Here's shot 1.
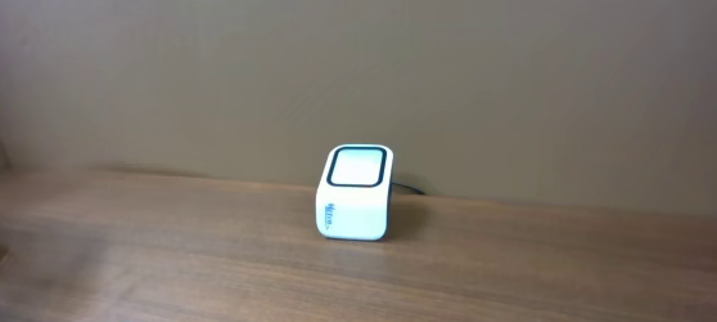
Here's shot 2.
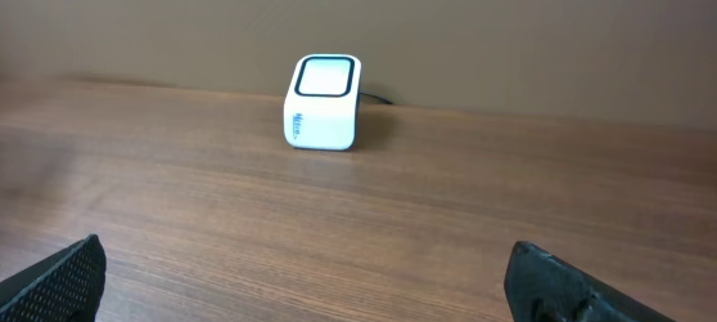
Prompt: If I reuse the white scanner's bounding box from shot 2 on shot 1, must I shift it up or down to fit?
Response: down

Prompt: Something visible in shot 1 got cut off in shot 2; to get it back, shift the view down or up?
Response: up

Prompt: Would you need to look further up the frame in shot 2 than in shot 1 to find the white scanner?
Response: yes

